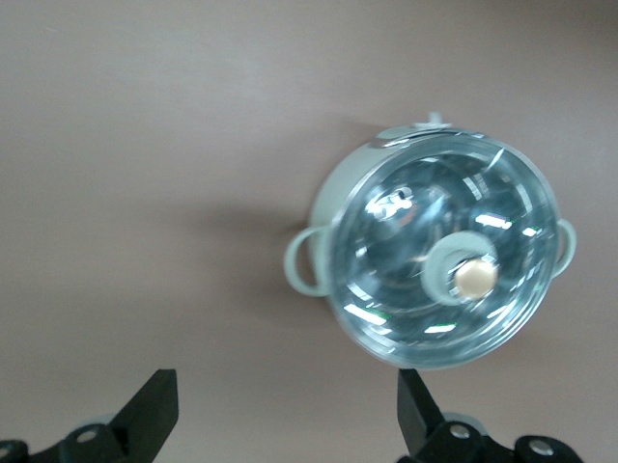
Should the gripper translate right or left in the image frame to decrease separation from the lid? right
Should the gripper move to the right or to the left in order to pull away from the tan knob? left
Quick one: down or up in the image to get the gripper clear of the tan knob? down
